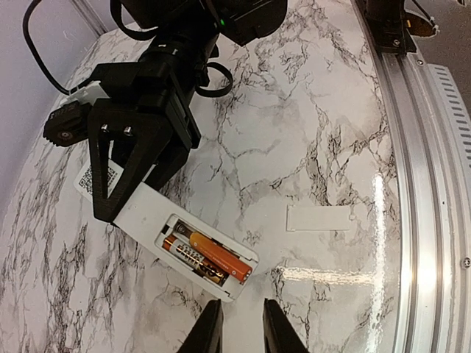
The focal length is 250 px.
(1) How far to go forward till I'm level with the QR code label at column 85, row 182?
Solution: Approximately 8.5 cm.
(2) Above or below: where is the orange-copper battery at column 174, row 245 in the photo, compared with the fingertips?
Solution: Above.
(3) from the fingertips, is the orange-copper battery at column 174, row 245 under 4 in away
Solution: yep
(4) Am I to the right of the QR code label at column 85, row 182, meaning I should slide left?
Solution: yep
